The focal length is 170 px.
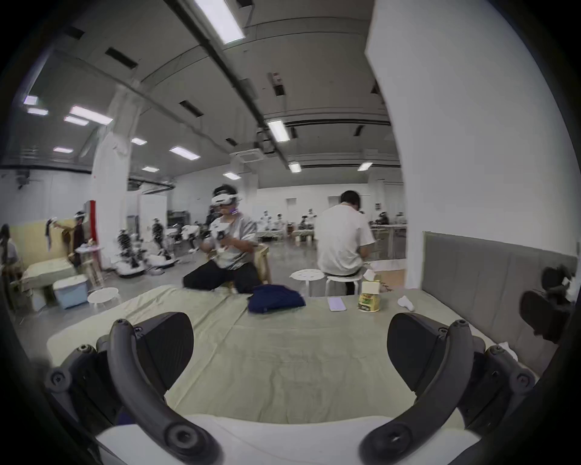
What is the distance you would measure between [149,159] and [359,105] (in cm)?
1075.6

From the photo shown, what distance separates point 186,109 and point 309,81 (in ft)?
14.432

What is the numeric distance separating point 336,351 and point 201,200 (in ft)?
33.965

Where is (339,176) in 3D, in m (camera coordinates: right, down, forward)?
(2.534, -3.001, 8.530)

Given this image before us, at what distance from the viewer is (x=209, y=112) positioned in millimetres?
5029

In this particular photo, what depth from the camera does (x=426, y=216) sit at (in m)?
1.032

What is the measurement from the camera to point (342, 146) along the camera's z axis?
850.6cm

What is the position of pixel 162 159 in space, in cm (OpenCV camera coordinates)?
(-722.0, -417.3, 737.5)

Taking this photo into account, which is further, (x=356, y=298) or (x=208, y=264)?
(x=208, y=264)

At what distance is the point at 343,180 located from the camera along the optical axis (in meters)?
8.513

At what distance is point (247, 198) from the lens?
896.6 centimetres

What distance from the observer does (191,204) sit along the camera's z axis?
29.855ft

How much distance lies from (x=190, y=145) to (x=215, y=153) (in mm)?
1568

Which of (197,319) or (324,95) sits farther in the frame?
(324,95)

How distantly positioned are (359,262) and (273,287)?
2.378 feet

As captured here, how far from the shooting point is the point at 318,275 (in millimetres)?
1464

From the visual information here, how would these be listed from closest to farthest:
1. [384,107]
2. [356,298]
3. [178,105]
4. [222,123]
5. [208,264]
[356,298] < [208,264] < [178,105] < [384,107] < [222,123]

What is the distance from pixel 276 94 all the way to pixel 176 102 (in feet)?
11.481

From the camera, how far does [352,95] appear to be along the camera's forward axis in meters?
4.490

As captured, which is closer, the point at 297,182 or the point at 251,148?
the point at 251,148

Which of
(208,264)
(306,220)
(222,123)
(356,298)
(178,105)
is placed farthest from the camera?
(306,220)

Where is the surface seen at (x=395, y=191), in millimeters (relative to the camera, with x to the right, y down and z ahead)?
(5703, -2276, 8161)

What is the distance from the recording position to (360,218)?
1.301 metres
